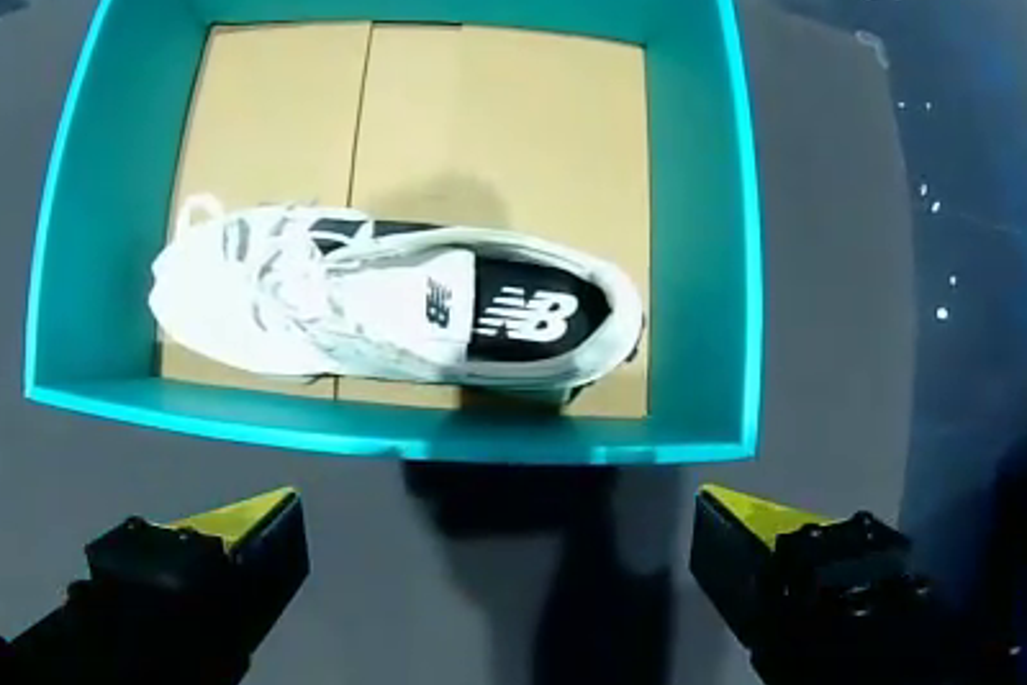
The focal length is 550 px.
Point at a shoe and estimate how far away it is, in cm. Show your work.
Pixel: (412, 306)
Endpoints: (390, 380), (404, 227)
Size in pixels = √((404 - 390)² + (380 - 227)²) = 154 px
Physical size ≈ 7.8 cm
Depth = focal length · physical size / size in pixels = 550 · 7.8 / 154 = 27.9 cm
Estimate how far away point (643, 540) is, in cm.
35.7
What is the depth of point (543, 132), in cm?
37.5
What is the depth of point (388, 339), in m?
0.262
